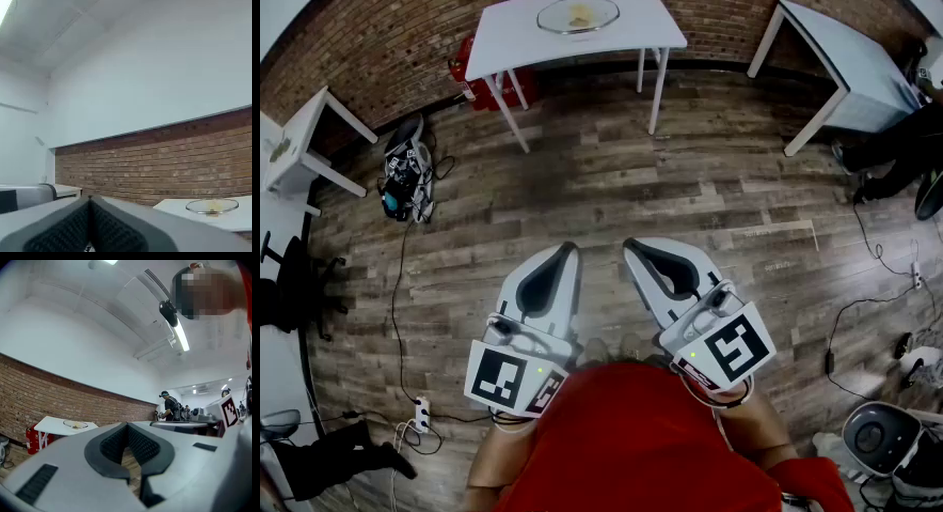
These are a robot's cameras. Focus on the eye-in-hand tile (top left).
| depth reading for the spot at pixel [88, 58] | 2.42 m. |
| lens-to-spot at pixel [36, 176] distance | 2.46 m. |
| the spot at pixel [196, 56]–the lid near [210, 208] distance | 1.32 m. |
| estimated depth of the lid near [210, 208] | 0.95 m. |
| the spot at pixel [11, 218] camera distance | 0.06 m. |
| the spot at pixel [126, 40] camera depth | 2.00 m. |
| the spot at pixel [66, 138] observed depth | 2.40 m. |
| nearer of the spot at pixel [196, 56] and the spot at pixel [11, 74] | The spot at pixel [196, 56]. |
